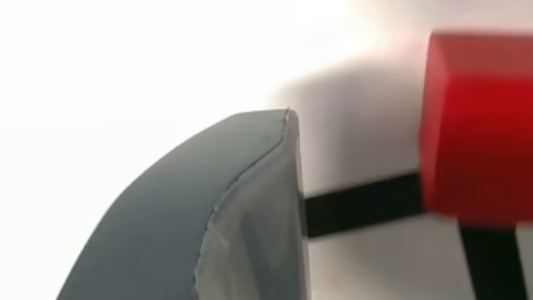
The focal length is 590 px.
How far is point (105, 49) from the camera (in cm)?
18.6
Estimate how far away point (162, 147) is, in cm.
20.0
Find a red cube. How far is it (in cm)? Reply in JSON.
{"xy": [518, 108], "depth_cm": 13.8}
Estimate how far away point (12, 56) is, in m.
0.19
